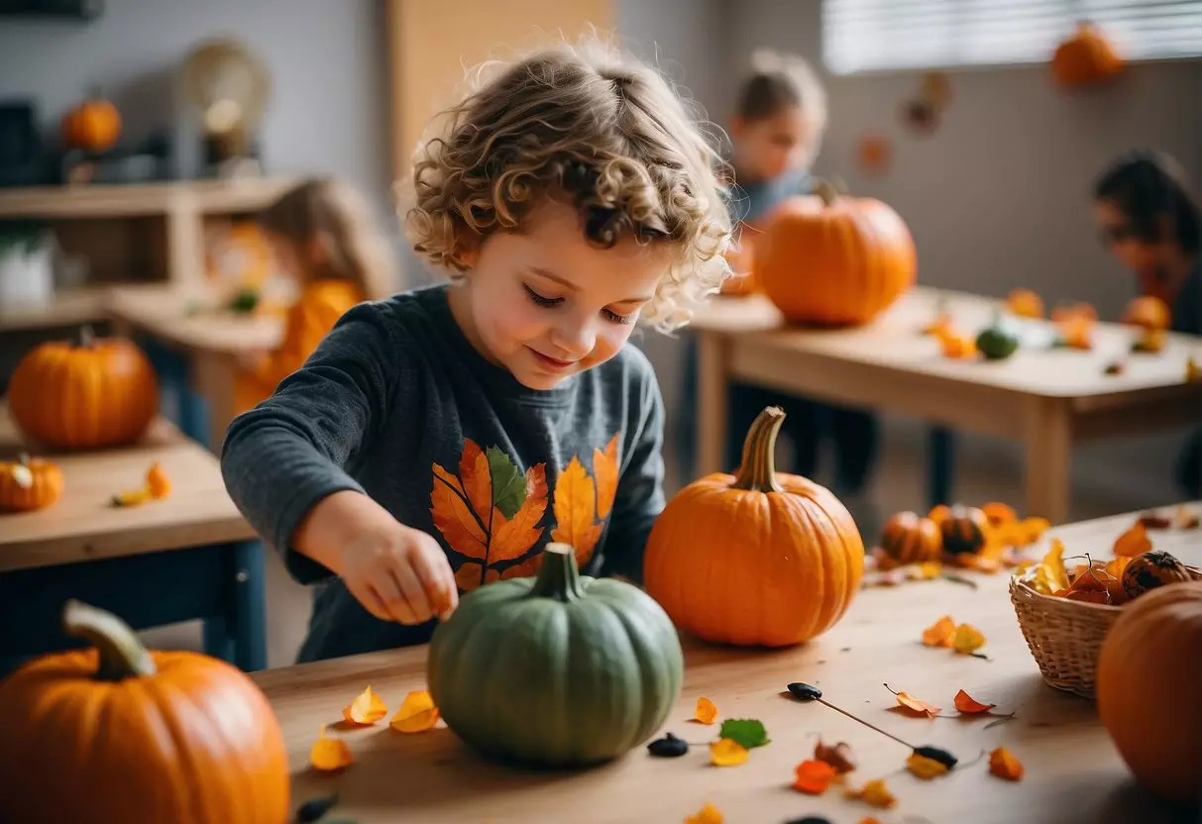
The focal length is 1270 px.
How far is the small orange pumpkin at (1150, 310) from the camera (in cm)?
309.6
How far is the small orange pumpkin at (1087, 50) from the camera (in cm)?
410.9
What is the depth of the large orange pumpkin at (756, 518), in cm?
126.1
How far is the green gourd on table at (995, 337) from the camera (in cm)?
266.2
